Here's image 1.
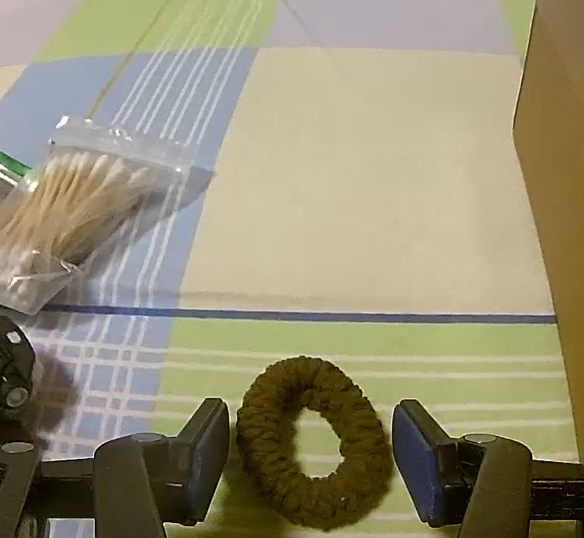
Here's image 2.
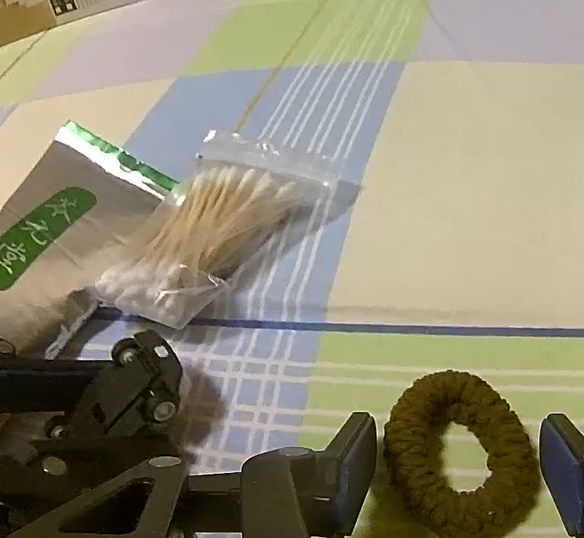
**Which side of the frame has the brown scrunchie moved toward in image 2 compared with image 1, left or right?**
Right.

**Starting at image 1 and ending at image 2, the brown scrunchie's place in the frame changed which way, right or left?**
Right.

